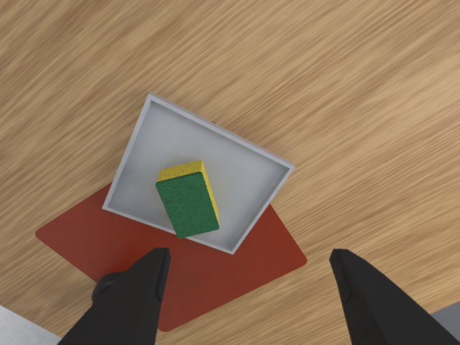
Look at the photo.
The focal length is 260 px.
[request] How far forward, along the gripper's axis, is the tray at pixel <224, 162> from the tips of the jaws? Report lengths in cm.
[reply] 20.2 cm.
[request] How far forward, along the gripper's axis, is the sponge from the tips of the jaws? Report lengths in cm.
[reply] 15.4 cm.
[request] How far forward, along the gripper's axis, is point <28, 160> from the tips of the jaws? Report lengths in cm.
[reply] 18.6 cm.
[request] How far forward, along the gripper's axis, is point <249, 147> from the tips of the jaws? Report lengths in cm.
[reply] 19.8 cm.
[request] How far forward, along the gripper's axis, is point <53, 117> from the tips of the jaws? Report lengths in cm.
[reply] 19.9 cm.
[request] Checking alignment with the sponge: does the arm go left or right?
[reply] Hmm, left.
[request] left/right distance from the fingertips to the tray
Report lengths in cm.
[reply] For the tray: 1.8 cm left.
